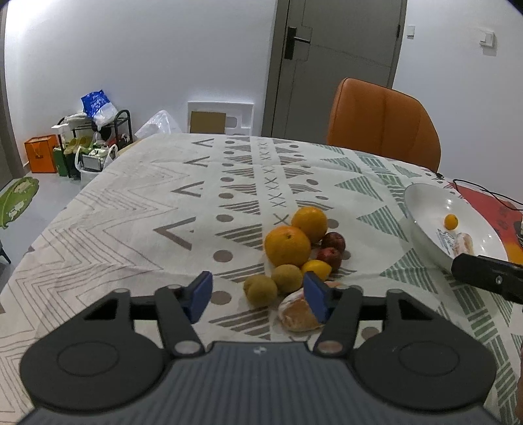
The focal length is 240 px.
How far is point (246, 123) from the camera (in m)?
1.589
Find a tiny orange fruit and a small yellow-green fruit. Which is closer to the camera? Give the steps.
Tiny orange fruit: at (309, 219), depth ≈ 24.1 cm
Small yellow-green fruit: at (260, 289), depth ≈ 18.6 cm
Comparison: 18.6 < 24.1
Answer: small yellow-green fruit
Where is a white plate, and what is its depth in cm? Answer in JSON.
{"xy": [427, 202], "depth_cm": 32.6}
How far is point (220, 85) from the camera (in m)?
1.440
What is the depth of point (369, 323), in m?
0.182
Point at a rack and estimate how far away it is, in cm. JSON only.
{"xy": [120, 120], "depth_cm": 147.0}
